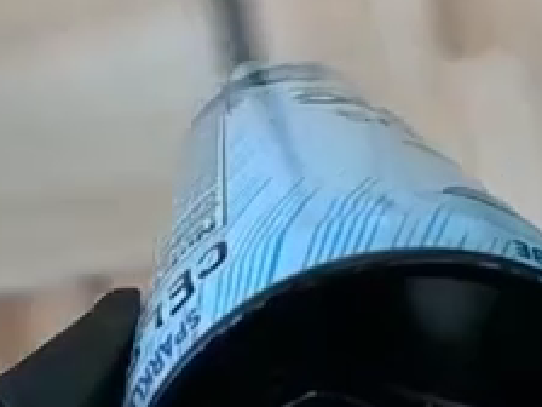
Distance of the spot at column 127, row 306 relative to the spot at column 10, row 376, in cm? 2.2 cm.
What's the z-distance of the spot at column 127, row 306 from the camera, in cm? 9.8 cm.
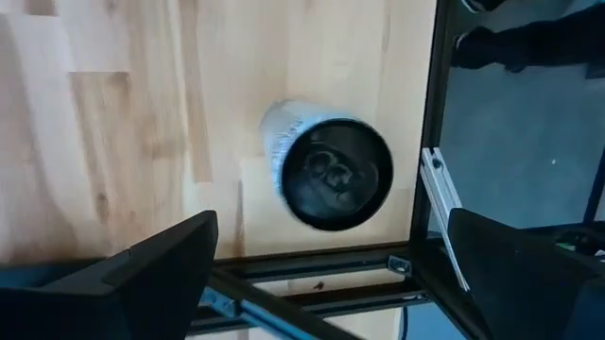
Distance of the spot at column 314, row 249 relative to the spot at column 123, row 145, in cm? 20.8 cm.
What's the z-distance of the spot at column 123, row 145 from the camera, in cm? 26.1 cm.
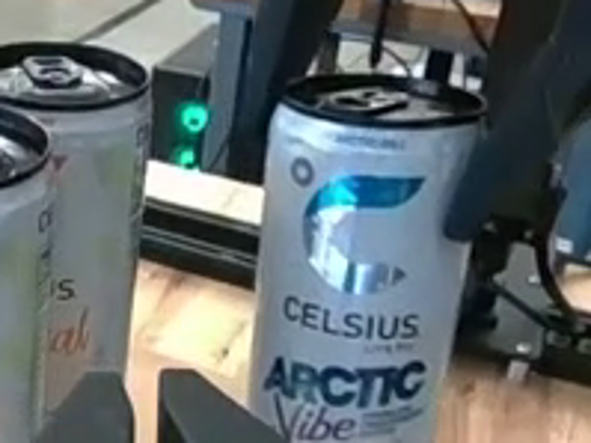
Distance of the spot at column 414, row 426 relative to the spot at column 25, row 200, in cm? 14.5 cm.
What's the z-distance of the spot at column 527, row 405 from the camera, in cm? 70.0 cm.
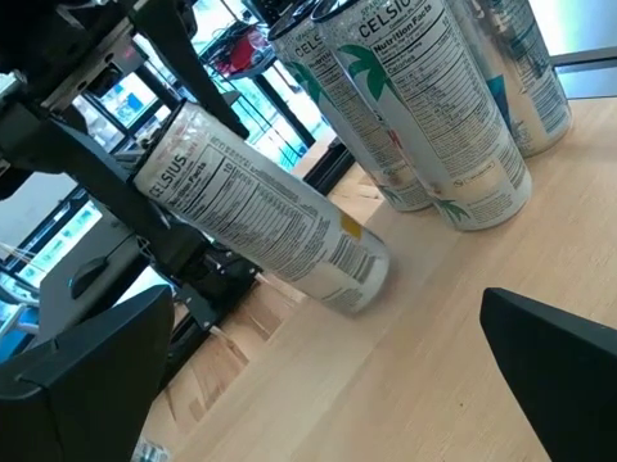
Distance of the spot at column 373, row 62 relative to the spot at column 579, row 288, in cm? 14.5 cm.
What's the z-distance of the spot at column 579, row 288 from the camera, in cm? 20.0 cm.
